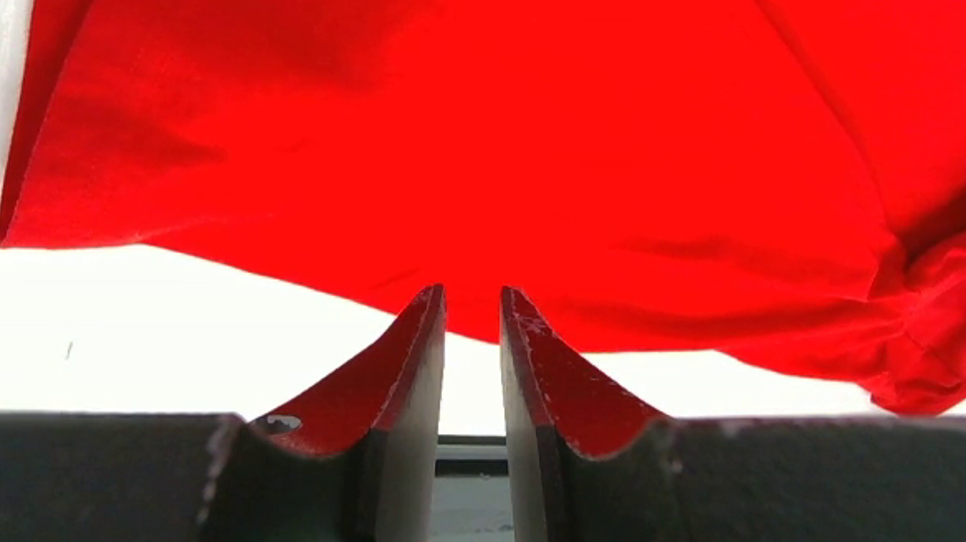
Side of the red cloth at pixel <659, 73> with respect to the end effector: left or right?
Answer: Right
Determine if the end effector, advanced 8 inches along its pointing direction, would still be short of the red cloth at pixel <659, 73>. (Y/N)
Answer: N
